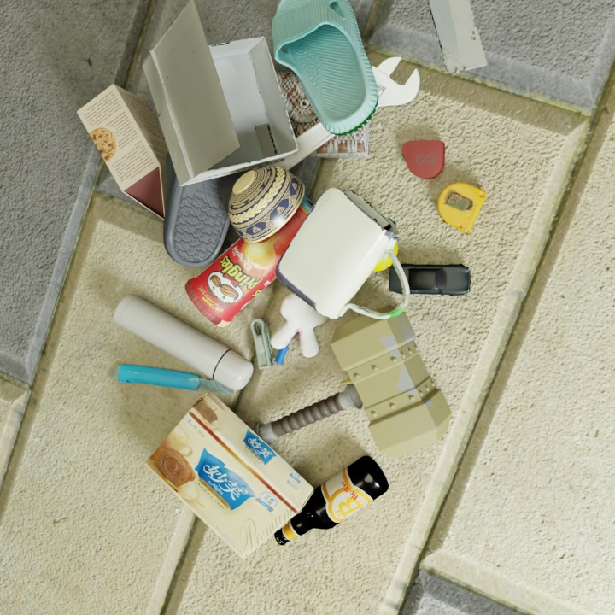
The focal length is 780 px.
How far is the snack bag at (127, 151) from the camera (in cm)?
115.3
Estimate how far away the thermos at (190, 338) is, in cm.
117.0
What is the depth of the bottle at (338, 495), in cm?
112.0
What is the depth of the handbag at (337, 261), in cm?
102.5
